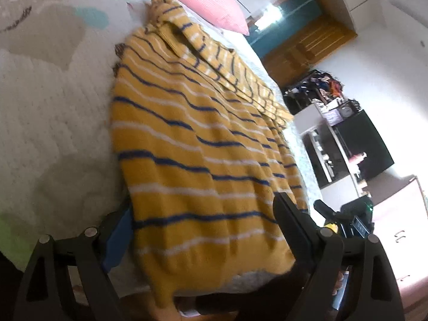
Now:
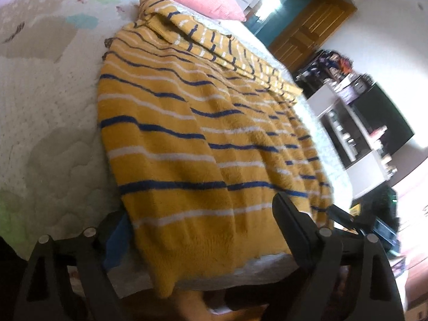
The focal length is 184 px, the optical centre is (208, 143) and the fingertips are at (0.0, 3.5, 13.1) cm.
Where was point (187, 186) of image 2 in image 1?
[193, 216]
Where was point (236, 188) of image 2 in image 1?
[232, 218]
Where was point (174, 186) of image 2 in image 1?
[183, 218]
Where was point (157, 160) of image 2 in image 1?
[170, 195]
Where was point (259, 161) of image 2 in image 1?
[251, 192]
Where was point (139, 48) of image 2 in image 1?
[149, 61]
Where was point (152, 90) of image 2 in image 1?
[164, 116]
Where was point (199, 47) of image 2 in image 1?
[205, 64]
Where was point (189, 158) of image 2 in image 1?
[197, 193]
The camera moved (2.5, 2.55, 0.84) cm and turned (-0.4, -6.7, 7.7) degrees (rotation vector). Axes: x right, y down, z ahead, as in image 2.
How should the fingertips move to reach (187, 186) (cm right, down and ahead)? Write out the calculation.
Same point in image 1: (193, 216)
Lens distortion: small
Corrected for the turn = (193, 216) rotated by (0.4, 6.7, -7.7) degrees = (224, 214)
Shift in x = 224 − 187 = 37 px
Pixels from centre = 224 − 208 = 16 px
Depth = (focal length × move right − pixels from centre × move ahead) / shift = (184 × 2.5 − 16 × 0.84) / 37 = (460 − 13.44) / 37 = 446.56 / 37 = 12.1 cm
Right of the camera = (x − centre x) × depth / focal length = (187 − 208) × 12.1 / 184 = -1.4 cm
Down from the camera = (y − centre y) × depth / focal length = (186 − 143) × 12.1 / 184 = 2.8 cm
Offset = (right, down, depth) − fingertips = (-1.4, 2.8, 12.1) − (0.0, 3.5, 13.1) = (-1.4, -0.7, -1.0) cm
Would the fingertips close on that exact spot? yes
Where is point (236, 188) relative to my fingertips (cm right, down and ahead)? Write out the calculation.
Same point in image 1: (232, 218)
Lens distortion: small
Corrected for the turn = (232, 218) rotated by (0.4, 6.7, -7.7) degrees = (264, 213)
Shift in x = 264 − 236 = 28 px
Pixels from centre = 264 − 208 = 56 px
Depth = (focal length × move right − pixels from centre × move ahead) / shift = (184 × 2.5 − 56 × 0.84) / 28 = (460 − 47.04) / 28 = 412.96 / 28 = 14.7 cm
Right of the camera = (x − centre x) × depth / focal length = (236 − 208) × 14.7 / 184 = 2.2 cm
Down from the camera = (y − centre y) × depth / focal length = (188 − 143) × 14.7 / 184 = 3.6 cm
Offset = (right, down, depth) − fingertips = (2.2, 3.6, 14.7) − (0.0, 3.5, 13.1) = (2.2, 0.1, 1.6) cm
Would the fingertips close on that exact spot? no
